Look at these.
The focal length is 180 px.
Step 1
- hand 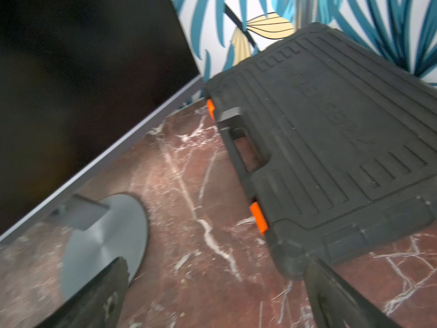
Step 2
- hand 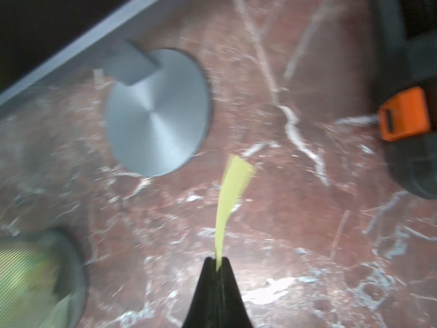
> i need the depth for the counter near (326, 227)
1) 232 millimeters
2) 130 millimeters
1)
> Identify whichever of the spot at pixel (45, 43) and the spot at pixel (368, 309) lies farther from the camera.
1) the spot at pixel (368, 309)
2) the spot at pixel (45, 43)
1)
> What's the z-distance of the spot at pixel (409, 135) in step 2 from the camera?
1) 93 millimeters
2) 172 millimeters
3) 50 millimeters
2)
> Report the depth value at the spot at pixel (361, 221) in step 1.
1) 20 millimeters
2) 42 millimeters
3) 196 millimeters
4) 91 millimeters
3)
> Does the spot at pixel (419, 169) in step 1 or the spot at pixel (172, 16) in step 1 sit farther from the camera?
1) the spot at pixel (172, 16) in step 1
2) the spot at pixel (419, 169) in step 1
2)
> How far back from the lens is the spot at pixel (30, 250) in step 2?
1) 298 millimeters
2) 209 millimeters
1)
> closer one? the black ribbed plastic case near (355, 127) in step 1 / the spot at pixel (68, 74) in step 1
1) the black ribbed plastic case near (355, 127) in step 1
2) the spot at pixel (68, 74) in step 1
2)
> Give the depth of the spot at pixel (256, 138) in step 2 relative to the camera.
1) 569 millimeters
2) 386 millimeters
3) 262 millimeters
3)
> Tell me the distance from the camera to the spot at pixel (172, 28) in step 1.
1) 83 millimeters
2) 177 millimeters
2)
